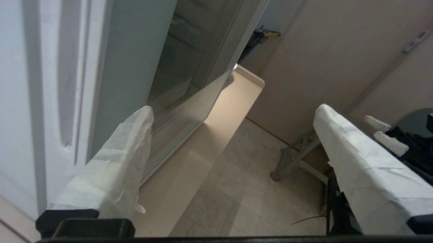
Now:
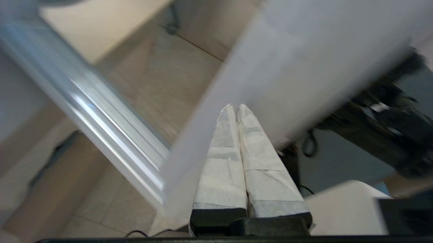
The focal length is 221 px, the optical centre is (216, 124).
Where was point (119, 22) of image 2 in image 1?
[238, 101]
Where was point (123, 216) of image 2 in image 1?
out of view
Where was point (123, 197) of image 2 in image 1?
out of view
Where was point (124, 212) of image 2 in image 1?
out of view
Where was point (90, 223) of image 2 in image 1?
out of view
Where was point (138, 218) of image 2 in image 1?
out of view
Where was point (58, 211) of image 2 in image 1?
out of view
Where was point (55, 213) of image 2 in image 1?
out of view
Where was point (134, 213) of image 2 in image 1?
out of view
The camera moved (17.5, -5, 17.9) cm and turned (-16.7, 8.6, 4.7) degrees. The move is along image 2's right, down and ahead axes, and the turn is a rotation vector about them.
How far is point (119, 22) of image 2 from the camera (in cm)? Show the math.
Match in image 1: (238, 101)
Lens distortion: small
With the camera's turn undone = (238, 101) rotated by (16.7, -8.6, -4.7) degrees = (200, 31)
Disparity in x = 200 - 119 = 81 px
Pixels from centre = 200 - 216 = -16 px
Depth = (focal length · move right - pixels from centre · move ahead) / disparity = (221 · 17.5 - (-16) · 17.9) / 81 = (3867.5 - (-286.4)) / 81 = 4153.9 / 81 = 51.3 cm
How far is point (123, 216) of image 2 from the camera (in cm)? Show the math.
Match in image 1: out of view, so can't triangulate
Estimated depth ≈ 110.2 cm
